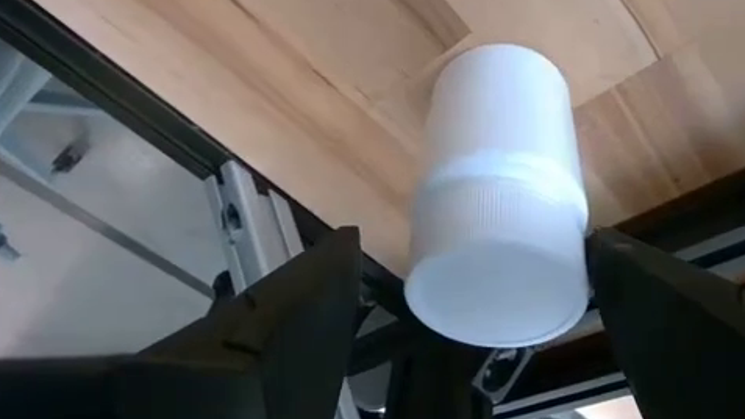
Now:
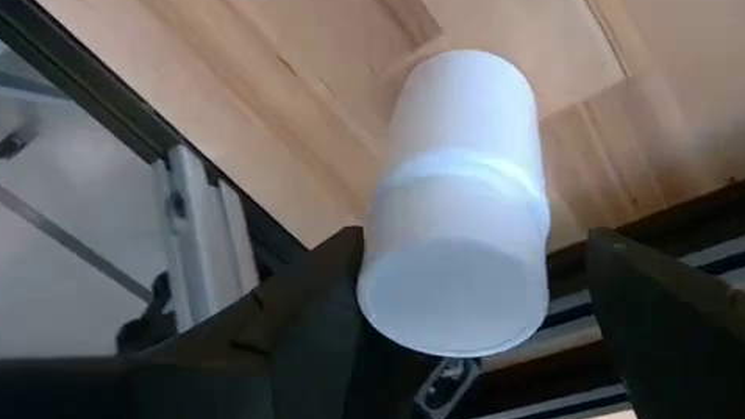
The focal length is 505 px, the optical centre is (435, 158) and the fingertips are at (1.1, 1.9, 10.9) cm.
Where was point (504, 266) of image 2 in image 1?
[540, 263]
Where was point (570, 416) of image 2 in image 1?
[624, 390]
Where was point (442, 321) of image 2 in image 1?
[486, 315]
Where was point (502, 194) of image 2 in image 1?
[537, 191]
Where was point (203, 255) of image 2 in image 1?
[260, 257]
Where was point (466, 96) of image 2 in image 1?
[499, 95]
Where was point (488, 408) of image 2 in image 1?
[546, 385]
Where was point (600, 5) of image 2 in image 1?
out of view
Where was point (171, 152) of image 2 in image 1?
[221, 168]
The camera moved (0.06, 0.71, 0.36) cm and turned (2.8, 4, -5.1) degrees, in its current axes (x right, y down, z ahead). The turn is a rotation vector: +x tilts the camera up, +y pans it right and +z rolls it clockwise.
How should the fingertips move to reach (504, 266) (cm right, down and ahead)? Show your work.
Match in image 1: (540, 263)
Lens distortion: small
Without the rotation = (540, 263) rotated by (-2.8, -4, 5.1) degrees = (494, 295)
Shift in y = 295 − 266 = 29 px
Pixels from centre = 295 − 158 = 137 px
Depth = (focal length × move down − pixels from centre × move ahead) / shift = (505 × 0.71 − 137 × 0.36) / 29 = (358.55 − 49.32) / 29 = 309.23 / 29 = 10.7 cm
Right of the camera = (x − centre x) × depth / focal length = (504 − 435) × 10.7 / 505 = 1.5 cm
Down from the camera = (y − centre y) × depth / focal length = (266 − 158) × 10.7 / 505 = 2.3 cm
From the fingertips = (right, down, depth) − fingertips = (1.5, 2.3, 10.7) − (1.1, 1.9, 10.9) = (0.4, 0.4, -0.2) cm
Is that point where the fingertips would close? yes
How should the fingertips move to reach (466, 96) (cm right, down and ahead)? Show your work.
Match in image 1: (499, 95)
Lens distortion: small
Without the rotation = (499, 95) rotated by (-2.8, -4, 5.1) degrees = (467, 125)
Shift in y = 125 − 96 = 29 px
Pixels from centre = 125 − 158 = -33 px
Depth = (focal length × move down − pixels from centre × move ahead) / shift = (505 × 0.71 − (-33) × 0.36) / 29 = (358.55 − (-11.88)) / 29 = 370.43 / 29 = 12.8 cm
Right of the camera = (x − centre x) × depth / focal length = (466 − 435) × 12.8 / 505 = 0.8 cm
Down from the camera = (y − centre y) × depth / focal length = (96 − 158) × 12.8 / 505 = -1.6 cm
From the fingertips = (right, down, depth) − fingertips = (0.8, -1.6, 12.8) − (1.1, 1.9, 10.9) = (-0.3, -3.5, 1.9) cm
Is that point where the fingertips would close? no
